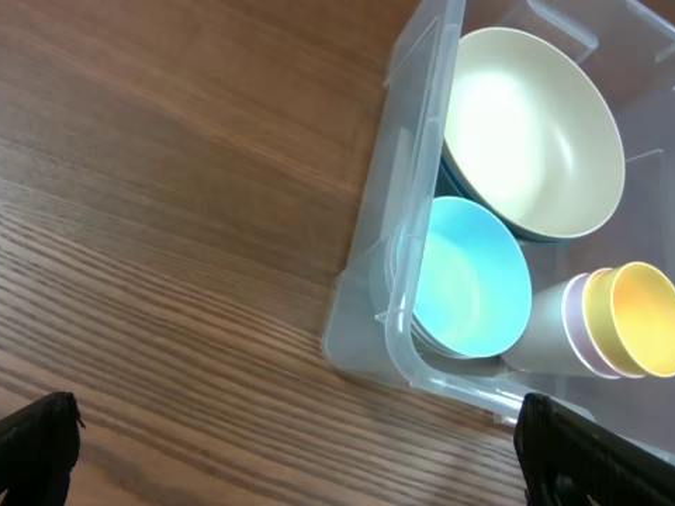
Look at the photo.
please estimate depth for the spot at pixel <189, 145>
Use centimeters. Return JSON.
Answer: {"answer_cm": 34.9}
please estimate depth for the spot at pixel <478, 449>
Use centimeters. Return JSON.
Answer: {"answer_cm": 38.1}
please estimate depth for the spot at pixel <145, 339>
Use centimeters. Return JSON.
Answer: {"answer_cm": 29.6}
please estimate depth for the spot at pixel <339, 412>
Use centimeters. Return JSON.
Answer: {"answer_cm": 33.9}
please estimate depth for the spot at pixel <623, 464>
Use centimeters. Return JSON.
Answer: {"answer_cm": 6.9}
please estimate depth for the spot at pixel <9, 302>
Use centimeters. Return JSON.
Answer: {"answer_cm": 26.7}
